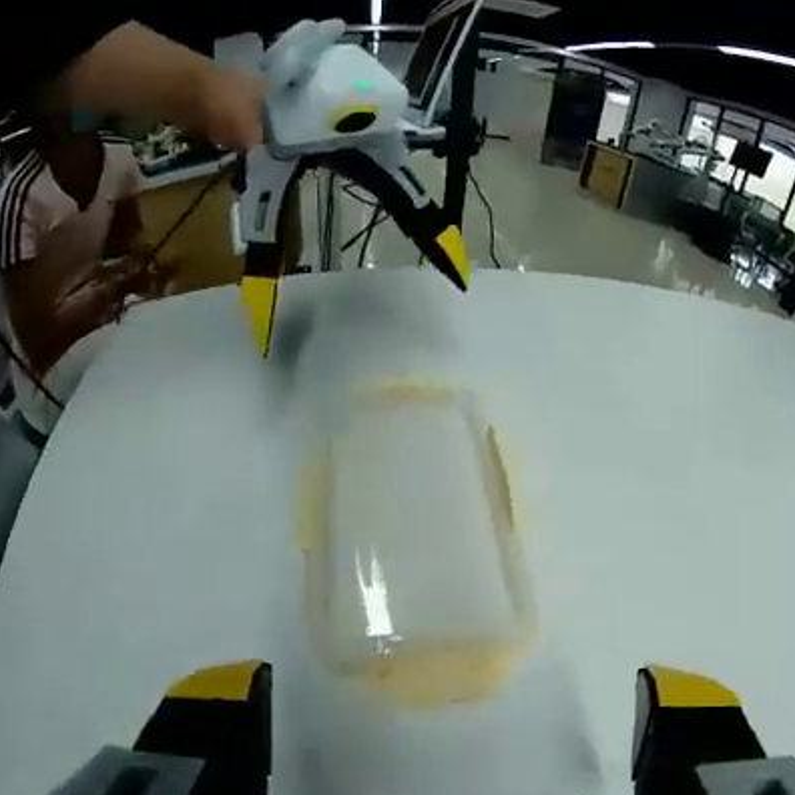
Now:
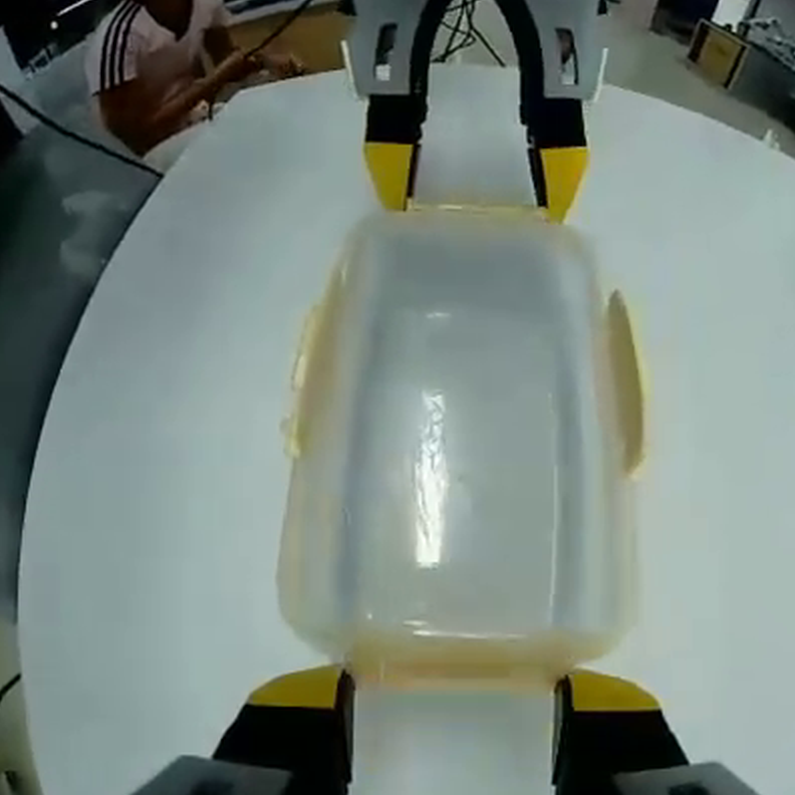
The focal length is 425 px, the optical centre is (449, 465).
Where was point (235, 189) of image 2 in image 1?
[114, 528]
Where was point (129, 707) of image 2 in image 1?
out of view
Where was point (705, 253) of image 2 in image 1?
[724, 552]
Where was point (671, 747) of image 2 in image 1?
on the gripper
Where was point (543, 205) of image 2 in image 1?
moved
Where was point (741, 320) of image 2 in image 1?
[771, 632]
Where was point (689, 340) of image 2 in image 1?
hidden
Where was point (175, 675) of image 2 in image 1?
out of view
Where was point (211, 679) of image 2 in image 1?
out of view
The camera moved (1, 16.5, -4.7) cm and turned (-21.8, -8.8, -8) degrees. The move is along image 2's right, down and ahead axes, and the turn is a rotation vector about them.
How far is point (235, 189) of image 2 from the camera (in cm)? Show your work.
Match in image 1: (114, 528)
Lens distortion: too large to triangulate
Depth by eye: about 27.0 cm
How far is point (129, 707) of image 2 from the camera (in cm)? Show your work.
Match in image 1: out of view, so can't triangulate
Depth by eye: about 15.6 cm
